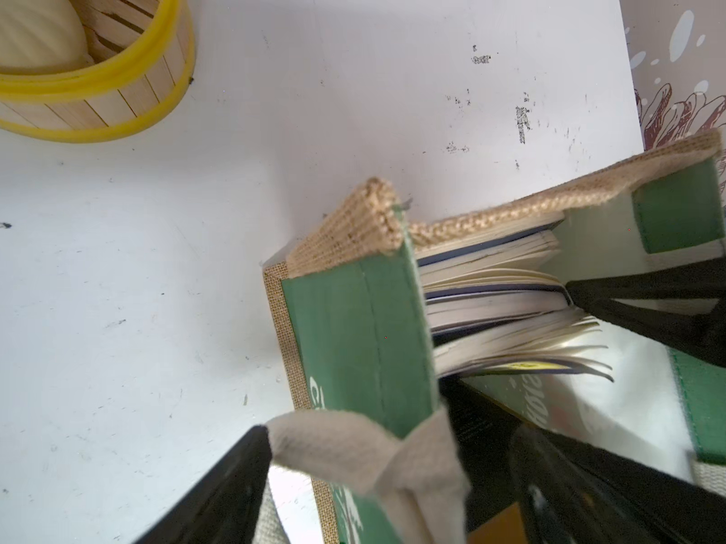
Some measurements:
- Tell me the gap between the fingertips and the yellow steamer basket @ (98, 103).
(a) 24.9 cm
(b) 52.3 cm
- a
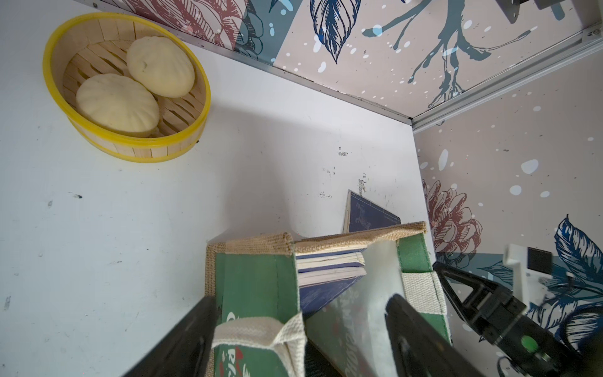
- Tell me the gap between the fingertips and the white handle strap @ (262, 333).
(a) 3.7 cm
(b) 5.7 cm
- b
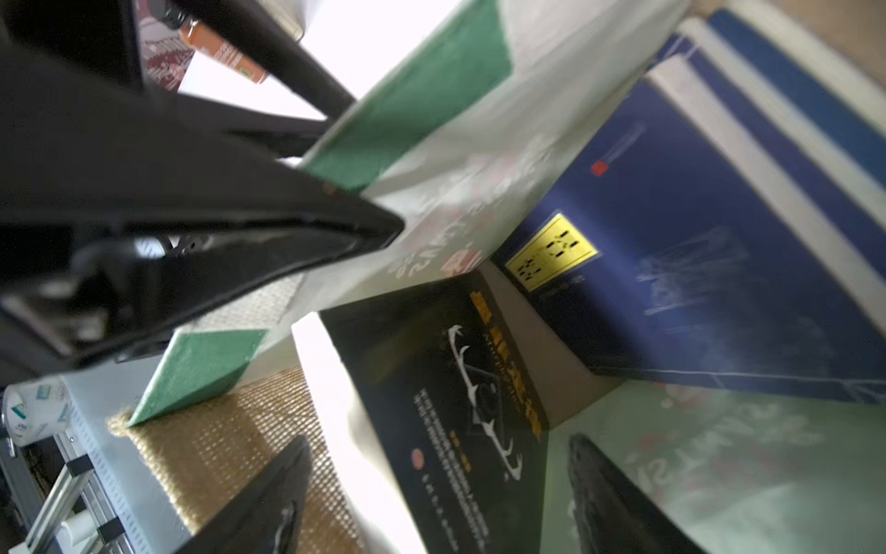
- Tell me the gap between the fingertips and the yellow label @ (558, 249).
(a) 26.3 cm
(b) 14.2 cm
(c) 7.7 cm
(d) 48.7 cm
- b
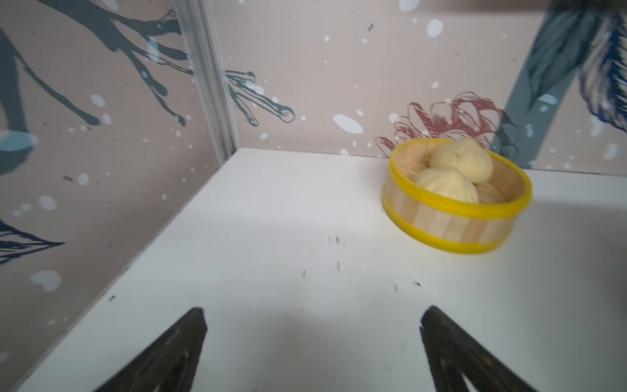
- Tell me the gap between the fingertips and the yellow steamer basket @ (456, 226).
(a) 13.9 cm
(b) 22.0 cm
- b
